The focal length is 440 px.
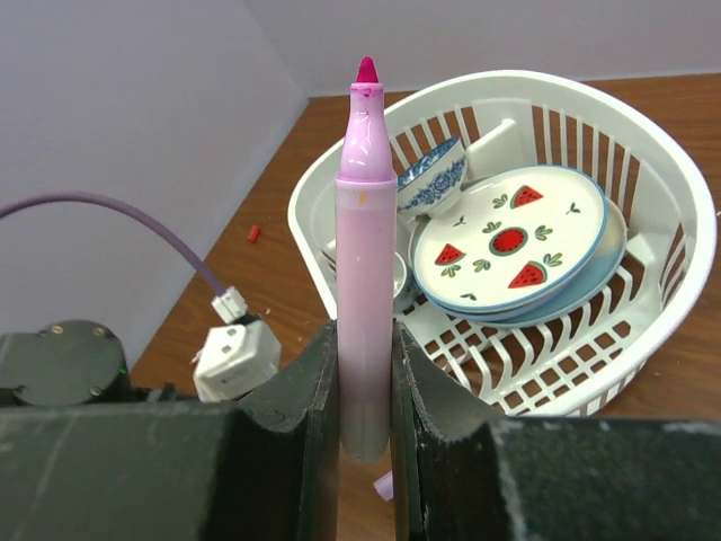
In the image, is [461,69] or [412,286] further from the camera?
[461,69]

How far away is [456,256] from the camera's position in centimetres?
49.3

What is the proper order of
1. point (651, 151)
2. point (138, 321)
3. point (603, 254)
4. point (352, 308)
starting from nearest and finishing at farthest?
1. point (352, 308)
2. point (651, 151)
3. point (603, 254)
4. point (138, 321)

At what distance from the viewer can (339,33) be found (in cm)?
79.3

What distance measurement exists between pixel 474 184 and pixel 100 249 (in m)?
0.596

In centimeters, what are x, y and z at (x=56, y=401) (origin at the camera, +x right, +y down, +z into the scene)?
(-16.7, 6.6, 23.4)

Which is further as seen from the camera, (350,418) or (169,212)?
(169,212)

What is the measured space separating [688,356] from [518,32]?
493mm

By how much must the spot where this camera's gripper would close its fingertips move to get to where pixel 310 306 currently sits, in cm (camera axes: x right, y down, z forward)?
(-8.5, 2.4, 50.4)

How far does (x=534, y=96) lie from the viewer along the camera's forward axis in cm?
47.9

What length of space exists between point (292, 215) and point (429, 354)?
0.749 ft

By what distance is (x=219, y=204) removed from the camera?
87.2 centimetres

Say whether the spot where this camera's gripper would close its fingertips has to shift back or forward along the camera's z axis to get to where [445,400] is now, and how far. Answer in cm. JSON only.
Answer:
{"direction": "back", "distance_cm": 6.5}

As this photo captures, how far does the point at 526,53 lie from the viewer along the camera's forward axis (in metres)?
0.659

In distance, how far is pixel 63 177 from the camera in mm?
655

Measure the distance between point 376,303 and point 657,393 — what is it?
41.1 cm

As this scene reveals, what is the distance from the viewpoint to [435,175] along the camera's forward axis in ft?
1.551

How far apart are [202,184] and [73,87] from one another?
0.249 m

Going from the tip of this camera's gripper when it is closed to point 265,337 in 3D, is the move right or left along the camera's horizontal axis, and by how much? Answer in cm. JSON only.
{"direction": "left", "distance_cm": 6.7}

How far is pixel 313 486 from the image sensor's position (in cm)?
6.1

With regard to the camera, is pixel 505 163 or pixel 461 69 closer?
pixel 505 163

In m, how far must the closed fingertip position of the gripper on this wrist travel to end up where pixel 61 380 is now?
0.195

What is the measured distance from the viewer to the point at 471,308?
419 mm

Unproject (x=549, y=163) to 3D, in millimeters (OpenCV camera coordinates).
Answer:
(218, -137, 534)

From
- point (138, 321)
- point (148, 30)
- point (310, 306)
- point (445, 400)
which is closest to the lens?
point (445, 400)

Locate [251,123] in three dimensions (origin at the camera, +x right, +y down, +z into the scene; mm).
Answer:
(-239, -313, 897)

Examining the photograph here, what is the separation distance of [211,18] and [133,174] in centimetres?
31.7
